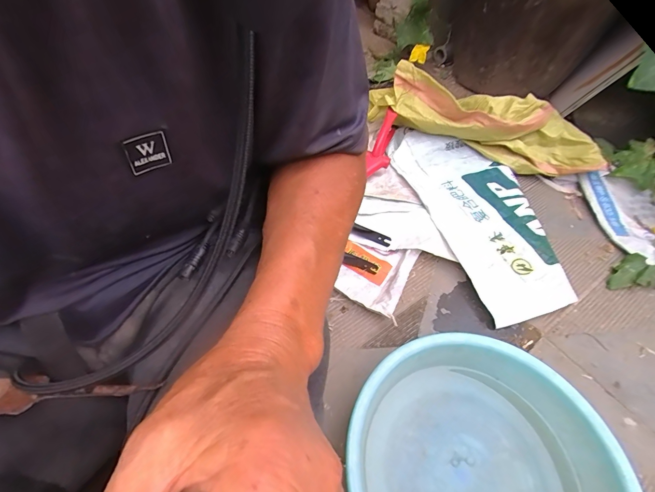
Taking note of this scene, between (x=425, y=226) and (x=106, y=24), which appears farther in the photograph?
(x=425, y=226)

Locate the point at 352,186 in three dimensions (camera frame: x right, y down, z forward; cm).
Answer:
(2.0, -4.7, 26.8)

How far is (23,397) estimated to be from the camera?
0.20 m

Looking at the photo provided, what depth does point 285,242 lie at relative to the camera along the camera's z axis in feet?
0.72

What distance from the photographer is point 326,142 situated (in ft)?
0.84

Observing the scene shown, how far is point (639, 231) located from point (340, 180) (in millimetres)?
902

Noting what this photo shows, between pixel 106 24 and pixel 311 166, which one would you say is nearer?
pixel 106 24

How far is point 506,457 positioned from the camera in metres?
0.54

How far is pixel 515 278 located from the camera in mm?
762

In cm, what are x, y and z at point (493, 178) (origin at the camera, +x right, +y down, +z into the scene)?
(49.0, -19.9, 99.3)

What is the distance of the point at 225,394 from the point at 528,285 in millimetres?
785

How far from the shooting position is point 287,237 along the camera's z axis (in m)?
0.22

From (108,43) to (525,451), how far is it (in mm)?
707

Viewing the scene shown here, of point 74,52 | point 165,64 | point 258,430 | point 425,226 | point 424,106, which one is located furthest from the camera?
point 424,106

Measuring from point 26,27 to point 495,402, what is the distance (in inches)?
27.94

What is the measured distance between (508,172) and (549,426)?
0.68m

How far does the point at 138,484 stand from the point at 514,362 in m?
0.59

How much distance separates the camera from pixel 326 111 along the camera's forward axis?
240mm

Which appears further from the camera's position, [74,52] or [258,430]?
[74,52]

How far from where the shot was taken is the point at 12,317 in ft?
0.75

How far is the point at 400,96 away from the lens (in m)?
1.01

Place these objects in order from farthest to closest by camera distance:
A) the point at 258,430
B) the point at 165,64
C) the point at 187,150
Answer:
the point at 187,150 > the point at 165,64 > the point at 258,430

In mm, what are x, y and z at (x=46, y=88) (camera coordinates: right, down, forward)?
(-115, -65, 138)
